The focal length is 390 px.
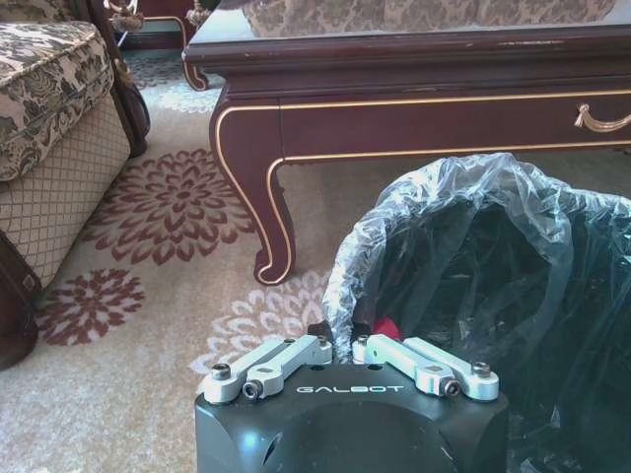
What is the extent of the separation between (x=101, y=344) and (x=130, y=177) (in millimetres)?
656

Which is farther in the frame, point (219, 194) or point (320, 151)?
point (219, 194)

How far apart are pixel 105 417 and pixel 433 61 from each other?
787mm

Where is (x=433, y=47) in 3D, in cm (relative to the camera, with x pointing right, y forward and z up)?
(16.3, 53.9, 27.3)

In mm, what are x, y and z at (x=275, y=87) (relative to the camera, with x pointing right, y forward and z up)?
(-63, 595, 239)

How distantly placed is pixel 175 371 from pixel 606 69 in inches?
35.16

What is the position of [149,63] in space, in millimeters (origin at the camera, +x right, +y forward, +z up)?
(-959, 2208, 1027)

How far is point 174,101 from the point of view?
5.716ft

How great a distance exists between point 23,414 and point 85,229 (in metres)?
0.525

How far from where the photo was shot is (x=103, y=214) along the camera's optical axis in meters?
1.107

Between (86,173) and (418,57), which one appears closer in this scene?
(418,57)

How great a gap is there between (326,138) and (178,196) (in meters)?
0.671

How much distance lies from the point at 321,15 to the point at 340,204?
1.801ft

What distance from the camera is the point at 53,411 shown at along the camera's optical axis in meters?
0.673

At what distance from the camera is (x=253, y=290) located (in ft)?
2.881

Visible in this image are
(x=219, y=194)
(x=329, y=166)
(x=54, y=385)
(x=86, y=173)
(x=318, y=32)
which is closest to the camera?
(x=318, y=32)

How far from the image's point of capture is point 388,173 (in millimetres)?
1240

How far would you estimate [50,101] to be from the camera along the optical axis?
759 millimetres

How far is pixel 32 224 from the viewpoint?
0.790 meters

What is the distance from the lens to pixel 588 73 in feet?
1.981

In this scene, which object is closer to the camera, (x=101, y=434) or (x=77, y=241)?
(x=101, y=434)

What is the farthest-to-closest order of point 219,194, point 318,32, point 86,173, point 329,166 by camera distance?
1. point 329,166
2. point 219,194
3. point 86,173
4. point 318,32

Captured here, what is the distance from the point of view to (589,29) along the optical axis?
0.539 m
